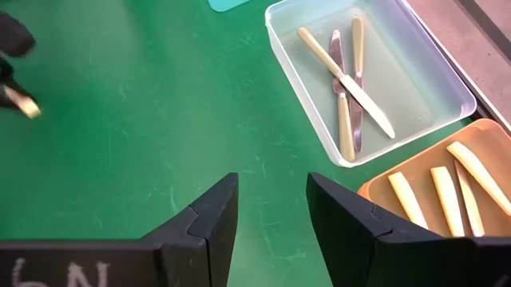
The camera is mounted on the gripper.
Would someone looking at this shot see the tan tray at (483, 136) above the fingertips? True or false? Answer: true
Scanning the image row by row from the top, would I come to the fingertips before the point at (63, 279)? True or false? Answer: true
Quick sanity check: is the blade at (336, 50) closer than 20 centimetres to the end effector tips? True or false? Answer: false
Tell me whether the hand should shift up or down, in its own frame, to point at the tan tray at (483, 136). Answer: down
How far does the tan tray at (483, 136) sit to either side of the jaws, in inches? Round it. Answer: right 11 inches
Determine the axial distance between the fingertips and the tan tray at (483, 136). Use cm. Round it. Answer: around 22 centimetres
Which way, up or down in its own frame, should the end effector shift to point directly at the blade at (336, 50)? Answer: up
